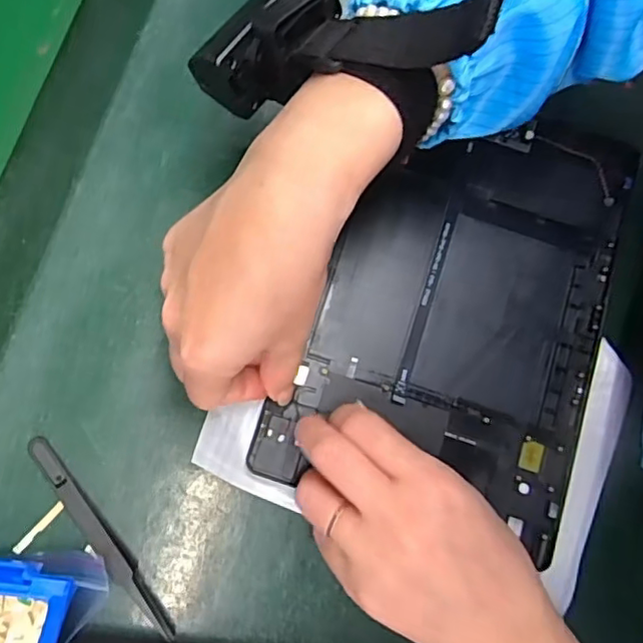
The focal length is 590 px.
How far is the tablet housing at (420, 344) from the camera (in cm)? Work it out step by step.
Edges: (628, 144), (502, 519)
Real size across the view ≈ 20.9 cm
Size in pixels = sqrt((628 - 502)^2 + (519 - 144)^2) = 396 px
Depth = focal length * real size / size in pixels = 590 * 20.9 / 396 = 31.1 cm
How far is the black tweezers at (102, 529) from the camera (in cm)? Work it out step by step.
Edges: (34, 436), (172, 641)
Real size across the view ≈ 11.8 cm
Size in pixels = sqrt((172 - 34)^2 + (641 - 436)^2) = 247 px
Depth = focal length * real size / size in pixels = 590 * 11.8 / 247 = 28.2 cm
